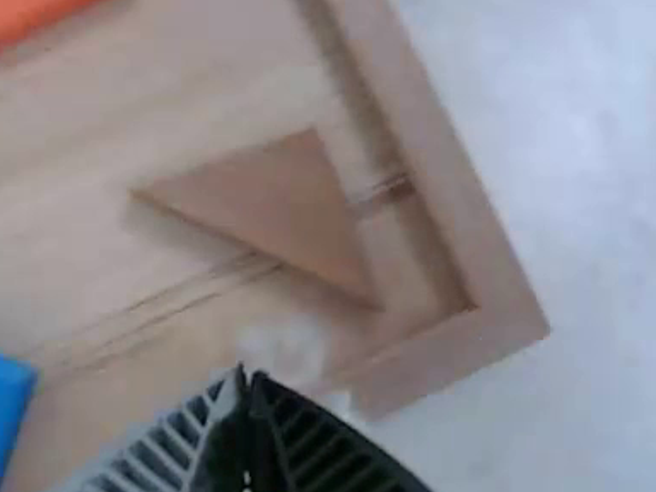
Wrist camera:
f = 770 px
Checking: how far is pixel 164,327 from pixel 169,240 (inches)?
Answer:
roughly 0.6 inches
distance from camera to pixel 169,240 (inches)?
Answer:
roughly 5.1 inches
For this image, determine the depth of pixel 117,332. Give it in inches.
Answer:
roughly 5.2 inches
What distance separates pixel 103,118 from the camera (inches)?
Answer:
roughly 5.0 inches
How far away does pixel 164,327 sit from the point where this was shot (inches)?
Answer:
roughly 5.2 inches
How far does the camera sit from pixel 462,195 (inches)?
Answer:
roughly 5.2 inches
From where this photo was taken, how far away is pixel 122,257 (inches)?
Answer:
roughly 5.1 inches
what is distance of pixel 192,108 to the camera
Give it in inches.
Answer:
roughly 5.0 inches
